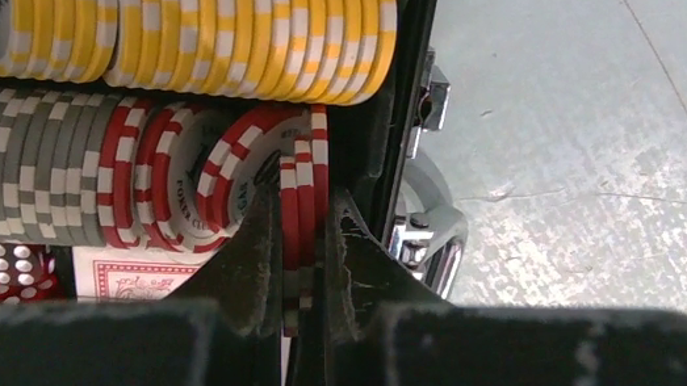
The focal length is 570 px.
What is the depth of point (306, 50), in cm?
11.7
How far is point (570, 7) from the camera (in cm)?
16.3
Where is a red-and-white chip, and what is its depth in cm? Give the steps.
Position in the image: (196, 128)
Endpoints: (186, 249), (194, 105)
Span in pixels = √((194 − 186)² + (249 − 105)²) = 144 px
Physical span ≈ 3.5 cm
Depth = focal length × physical span / span in pixels = 570 × 3.5 / 144 = 13.9 cm
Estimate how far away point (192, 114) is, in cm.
13.9
